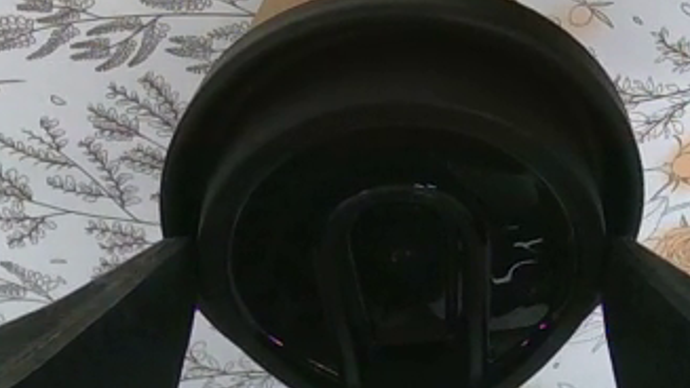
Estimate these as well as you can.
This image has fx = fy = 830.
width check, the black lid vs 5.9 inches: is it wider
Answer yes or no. No.
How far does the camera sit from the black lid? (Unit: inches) Depth: 5.1 inches.
